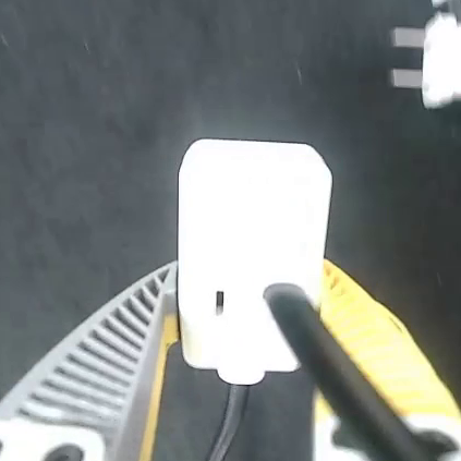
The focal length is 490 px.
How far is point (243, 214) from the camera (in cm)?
10.3
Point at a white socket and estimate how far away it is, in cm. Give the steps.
Position in the image: (253, 229)
Opposite edges: (246, 385), (257, 142)
Apparent size = √((257 − 246)² + (385 − 142)²) = 243 px
Physical size ≈ 5.5 cm
Depth = focal length × physical size ÷ apparent size = 490 × 5.5 ÷ 243 = 11.1 cm
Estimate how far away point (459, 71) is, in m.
0.162
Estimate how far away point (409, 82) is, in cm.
17.5
